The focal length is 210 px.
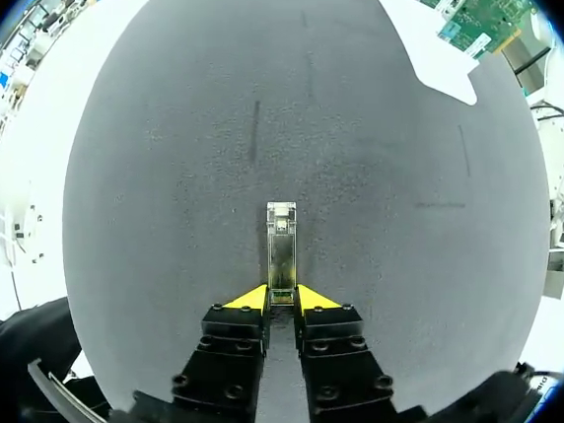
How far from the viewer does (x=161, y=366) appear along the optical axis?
10.4cm

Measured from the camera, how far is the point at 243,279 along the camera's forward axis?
4.32 inches

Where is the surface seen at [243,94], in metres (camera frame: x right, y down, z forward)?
(-0.025, -0.075, 0.117)

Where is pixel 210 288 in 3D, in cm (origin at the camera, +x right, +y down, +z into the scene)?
(-4.1, 4.4, 10.9)

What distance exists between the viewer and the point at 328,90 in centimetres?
11.7

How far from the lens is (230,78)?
0.386 ft

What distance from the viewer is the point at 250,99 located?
0.382 feet

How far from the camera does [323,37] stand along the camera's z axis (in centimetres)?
12.1

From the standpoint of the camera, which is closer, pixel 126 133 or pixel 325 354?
pixel 325 354

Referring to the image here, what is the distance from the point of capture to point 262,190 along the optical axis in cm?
11.3

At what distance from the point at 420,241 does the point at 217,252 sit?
12.5cm

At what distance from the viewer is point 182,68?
11.9cm

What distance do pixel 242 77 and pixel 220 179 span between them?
0.07 meters

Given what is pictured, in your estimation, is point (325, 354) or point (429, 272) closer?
point (325, 354)

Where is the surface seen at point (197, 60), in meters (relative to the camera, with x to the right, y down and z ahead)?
(-0.066, -0.116, 0.119)

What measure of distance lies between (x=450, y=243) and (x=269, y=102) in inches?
6.19

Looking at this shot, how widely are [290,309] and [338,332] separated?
44mm

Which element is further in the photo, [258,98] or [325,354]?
[258,98]

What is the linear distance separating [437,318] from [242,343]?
0.14 m

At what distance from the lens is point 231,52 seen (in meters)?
0.12

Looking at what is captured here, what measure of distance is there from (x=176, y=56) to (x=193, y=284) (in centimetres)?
17.4
